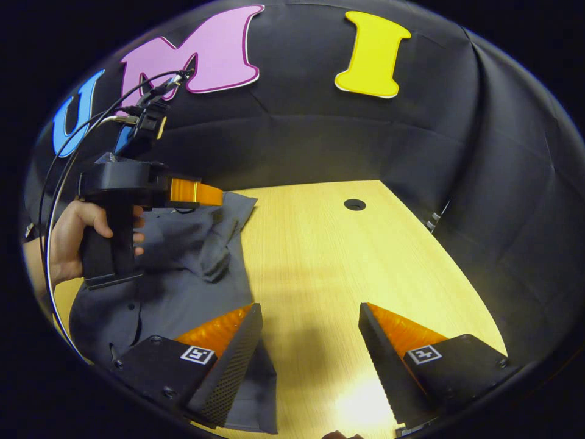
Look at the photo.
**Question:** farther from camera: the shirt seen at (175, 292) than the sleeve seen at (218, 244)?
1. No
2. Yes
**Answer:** 1

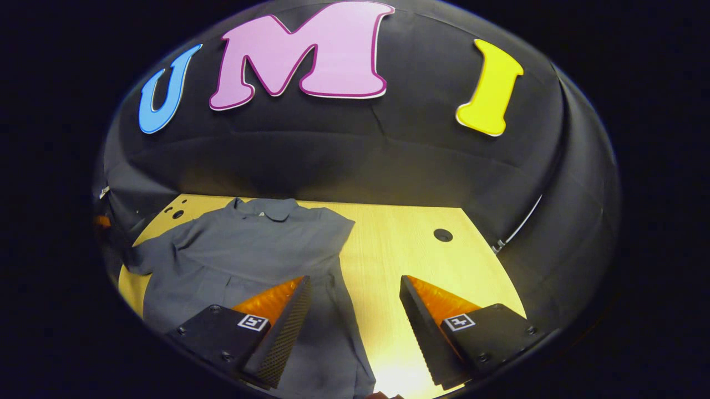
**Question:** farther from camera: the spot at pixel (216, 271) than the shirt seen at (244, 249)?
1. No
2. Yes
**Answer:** 1

